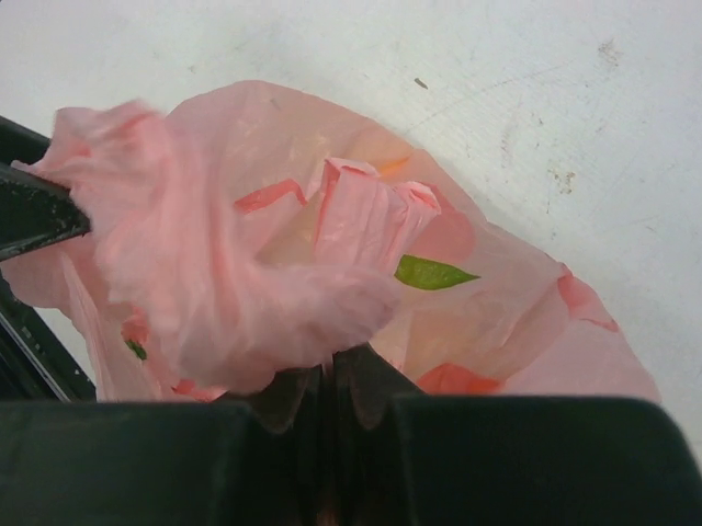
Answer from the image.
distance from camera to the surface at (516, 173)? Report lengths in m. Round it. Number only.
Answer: 0.33
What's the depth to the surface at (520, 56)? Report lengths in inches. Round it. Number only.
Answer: 14
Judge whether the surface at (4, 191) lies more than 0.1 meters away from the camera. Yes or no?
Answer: Yes
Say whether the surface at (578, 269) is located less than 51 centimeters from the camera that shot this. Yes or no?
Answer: Yes
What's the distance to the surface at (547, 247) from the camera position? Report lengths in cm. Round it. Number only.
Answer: 32
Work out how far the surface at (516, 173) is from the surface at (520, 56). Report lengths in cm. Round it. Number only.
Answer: 9
